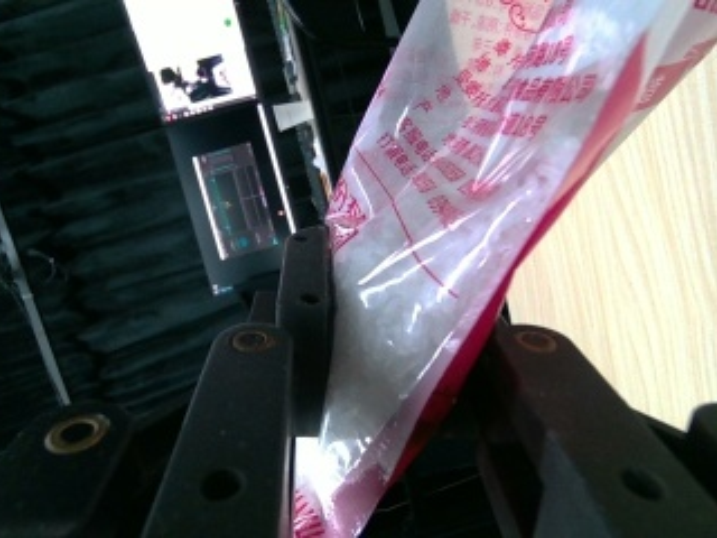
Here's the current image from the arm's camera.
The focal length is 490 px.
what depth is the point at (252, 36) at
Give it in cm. 173.1 cm.
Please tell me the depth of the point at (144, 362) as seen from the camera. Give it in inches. 95.6 in.
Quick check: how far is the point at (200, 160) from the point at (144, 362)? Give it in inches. 46.9 in.
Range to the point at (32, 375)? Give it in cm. 240.4 cm.
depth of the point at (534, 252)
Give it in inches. 19.1 in.
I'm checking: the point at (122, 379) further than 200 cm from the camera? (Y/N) Y.
